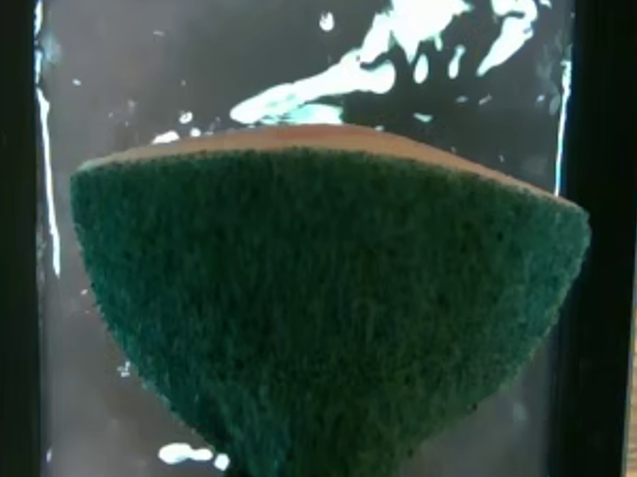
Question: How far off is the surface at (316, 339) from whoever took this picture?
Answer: Maybe 7 cm.

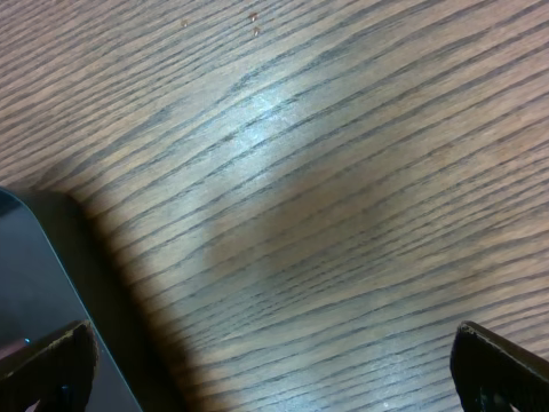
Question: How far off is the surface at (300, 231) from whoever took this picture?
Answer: Maybe 18 cm.

